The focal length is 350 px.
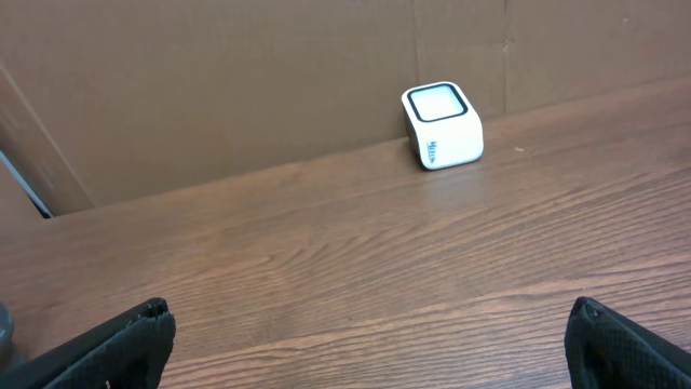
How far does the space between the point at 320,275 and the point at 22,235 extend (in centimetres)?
58.3

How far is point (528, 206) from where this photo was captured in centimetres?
38.9

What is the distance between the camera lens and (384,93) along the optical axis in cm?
59.6

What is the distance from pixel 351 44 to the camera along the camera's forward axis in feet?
1.820

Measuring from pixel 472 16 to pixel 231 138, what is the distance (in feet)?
1.468

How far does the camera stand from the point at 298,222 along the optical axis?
0.455m

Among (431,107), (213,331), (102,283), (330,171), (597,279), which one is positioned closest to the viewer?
(597,279)

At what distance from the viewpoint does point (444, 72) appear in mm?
583

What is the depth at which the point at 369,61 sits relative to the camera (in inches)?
22.38

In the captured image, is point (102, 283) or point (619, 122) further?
point (619, 122)

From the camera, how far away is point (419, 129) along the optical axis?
0.485 meters

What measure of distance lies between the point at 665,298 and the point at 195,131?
65.1 cm

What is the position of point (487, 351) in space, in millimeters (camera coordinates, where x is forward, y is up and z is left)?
(255, -114, -102)

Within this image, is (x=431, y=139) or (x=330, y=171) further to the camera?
(x=330, y=171)

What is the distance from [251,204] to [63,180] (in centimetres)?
42.7

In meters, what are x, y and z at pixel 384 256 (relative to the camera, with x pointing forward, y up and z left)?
(0.366, -0.064, -0.038)

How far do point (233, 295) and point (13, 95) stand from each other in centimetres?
56.1

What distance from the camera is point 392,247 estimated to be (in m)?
0.376

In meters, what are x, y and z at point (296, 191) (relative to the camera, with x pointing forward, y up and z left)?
(0.531, 0.006, 0.078)

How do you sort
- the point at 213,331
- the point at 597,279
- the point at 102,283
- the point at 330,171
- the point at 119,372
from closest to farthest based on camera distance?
1. the point at 119,372
2. the point at 597,279
3. the point at 213,331
4. the point at 102,283
5. the point at 330,171

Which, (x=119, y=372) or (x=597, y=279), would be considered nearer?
(x=119, y=372)

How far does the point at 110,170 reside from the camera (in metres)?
0.653

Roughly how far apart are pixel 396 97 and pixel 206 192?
361 mm
